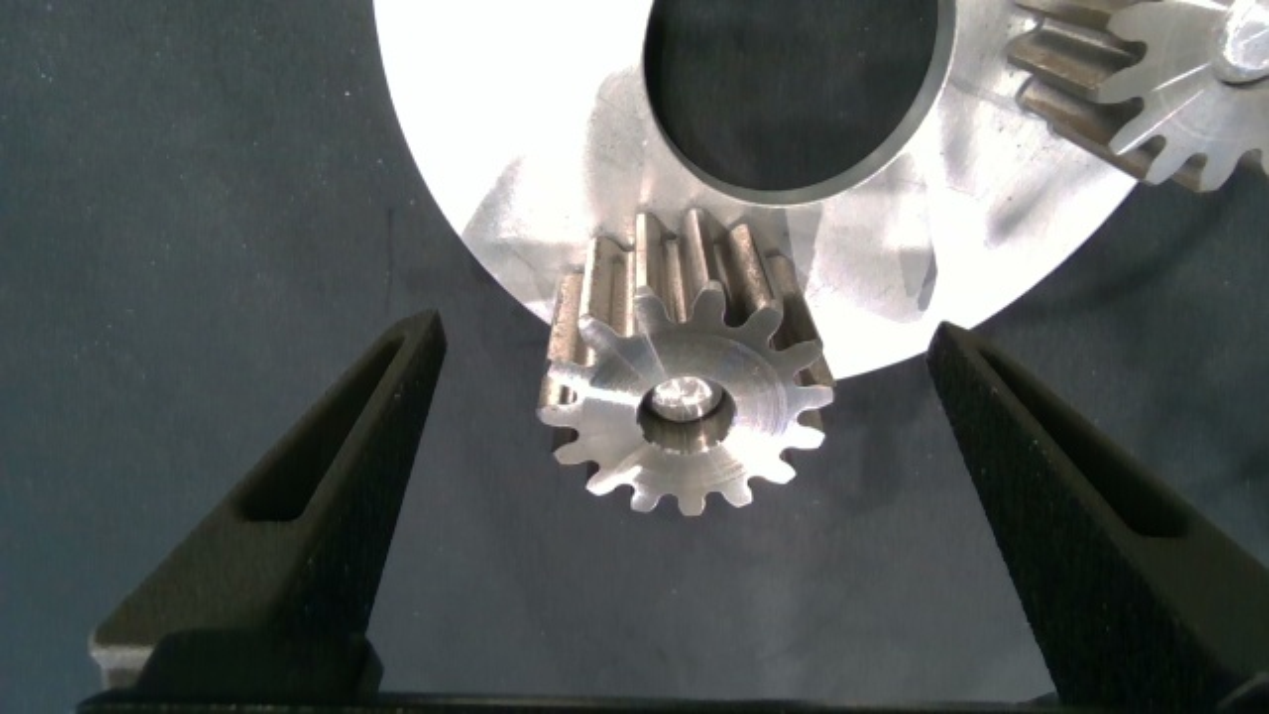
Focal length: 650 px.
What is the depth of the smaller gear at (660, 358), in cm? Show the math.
Actual size ≈ 4.7 cm
Edges: (549, 341), (829, 386)
Size in the image = √((829 - 549)² + (386 - 341)²) = 284 px
Depth = focal length × actual size / size in the image = 650 × 4.7 / 284 = 10.8 cm
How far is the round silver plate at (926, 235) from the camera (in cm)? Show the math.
Actual size ≈ 13.3 cm
Edges: (429, 189), (1129, 189)
Size in the image = 1129 - 429 = 700 px
Depth = focal length × actual size / size in the image = 650 × 13.3 / 700 = 12.3 cm
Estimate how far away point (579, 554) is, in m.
0.193
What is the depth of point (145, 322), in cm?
14.7
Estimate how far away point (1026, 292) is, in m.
0.142
